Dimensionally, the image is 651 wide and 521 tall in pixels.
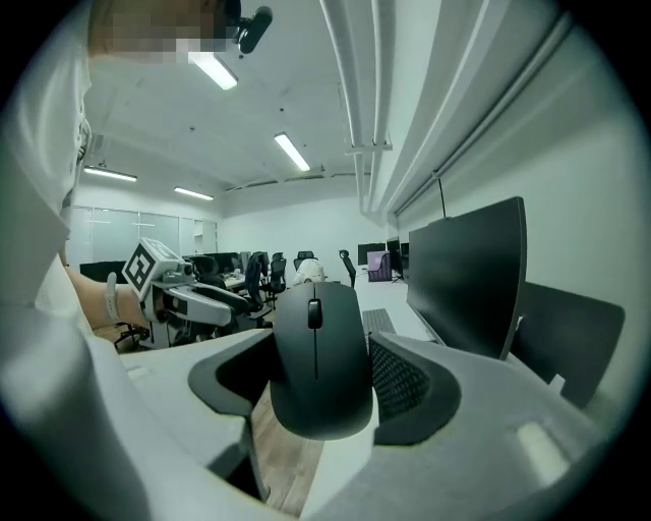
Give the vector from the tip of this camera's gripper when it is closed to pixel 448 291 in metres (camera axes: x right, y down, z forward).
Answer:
(0.319, 0.032, 0.212)

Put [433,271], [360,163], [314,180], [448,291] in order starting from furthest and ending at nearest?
[314,180], [360,163], [433,271], [448,291]

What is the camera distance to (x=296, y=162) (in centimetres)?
270.3

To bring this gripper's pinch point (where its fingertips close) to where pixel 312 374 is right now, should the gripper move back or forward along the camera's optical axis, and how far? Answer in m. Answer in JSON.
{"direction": "back", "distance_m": 0.020}

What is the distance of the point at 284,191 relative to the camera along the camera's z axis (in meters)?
4.236

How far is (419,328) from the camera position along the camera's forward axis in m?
0.611

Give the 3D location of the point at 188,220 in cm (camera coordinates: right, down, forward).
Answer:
(-385.8, -107.6, 357.2)

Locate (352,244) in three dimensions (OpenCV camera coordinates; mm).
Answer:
(758, -327, 3862)

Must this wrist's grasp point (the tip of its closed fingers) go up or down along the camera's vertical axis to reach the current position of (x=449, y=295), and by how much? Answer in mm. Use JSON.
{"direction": "down", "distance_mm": 41}

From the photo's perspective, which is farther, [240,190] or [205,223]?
[240,190]

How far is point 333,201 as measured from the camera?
3.964m

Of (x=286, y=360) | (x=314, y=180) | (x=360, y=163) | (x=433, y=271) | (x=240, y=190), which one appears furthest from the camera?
(x=240, y=190)

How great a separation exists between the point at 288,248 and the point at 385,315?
3.695 m

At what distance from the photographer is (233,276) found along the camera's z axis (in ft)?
8.043

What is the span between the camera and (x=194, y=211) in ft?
12.237

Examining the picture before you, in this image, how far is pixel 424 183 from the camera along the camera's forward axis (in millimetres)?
1405

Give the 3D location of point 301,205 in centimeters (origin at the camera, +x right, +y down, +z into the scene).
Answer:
(-58.0, -145.6, 412.6)

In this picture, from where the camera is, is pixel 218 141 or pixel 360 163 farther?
pixel 218 141

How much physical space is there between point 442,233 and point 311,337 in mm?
426

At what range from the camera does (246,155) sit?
2.832m

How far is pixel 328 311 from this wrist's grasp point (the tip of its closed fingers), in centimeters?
1.8

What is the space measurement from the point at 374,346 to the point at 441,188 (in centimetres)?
162.9

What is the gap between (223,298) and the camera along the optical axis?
9.51 inches

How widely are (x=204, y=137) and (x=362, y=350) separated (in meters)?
3.811

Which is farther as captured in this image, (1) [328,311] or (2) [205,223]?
(2) [205,223]

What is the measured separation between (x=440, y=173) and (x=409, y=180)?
1.290ft

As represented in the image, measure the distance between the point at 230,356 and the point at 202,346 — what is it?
1.9cm
